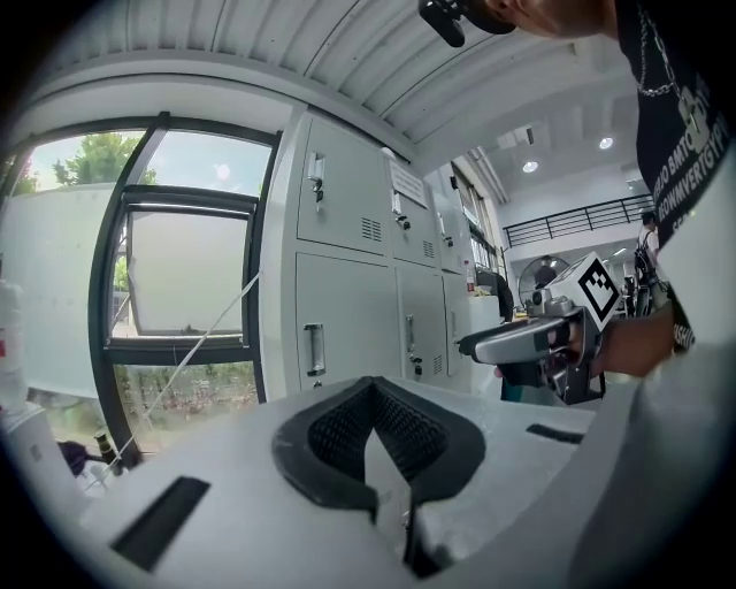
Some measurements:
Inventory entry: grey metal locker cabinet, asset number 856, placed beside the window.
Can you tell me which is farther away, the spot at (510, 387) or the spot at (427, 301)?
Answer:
spot at (510, 387)
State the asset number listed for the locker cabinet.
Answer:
Asset number 856
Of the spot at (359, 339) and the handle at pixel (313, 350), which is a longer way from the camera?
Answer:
spot at (359, 339)
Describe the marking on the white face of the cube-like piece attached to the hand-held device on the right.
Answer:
A black-and-white square fiducial marker
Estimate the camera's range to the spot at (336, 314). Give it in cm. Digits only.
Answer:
38.4
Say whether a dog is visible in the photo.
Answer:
No, there is no dog visible in the photo.
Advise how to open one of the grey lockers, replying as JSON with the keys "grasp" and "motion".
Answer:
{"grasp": "hold the locker's vertical handle", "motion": "make sure it is unlocked, then pull the door gently outward"}
